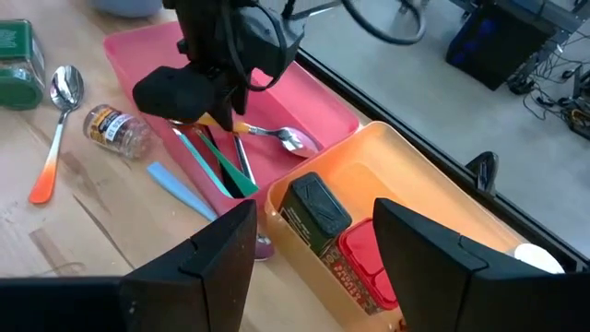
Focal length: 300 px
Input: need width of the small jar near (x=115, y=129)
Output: 4cm
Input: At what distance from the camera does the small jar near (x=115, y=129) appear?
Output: 30cm
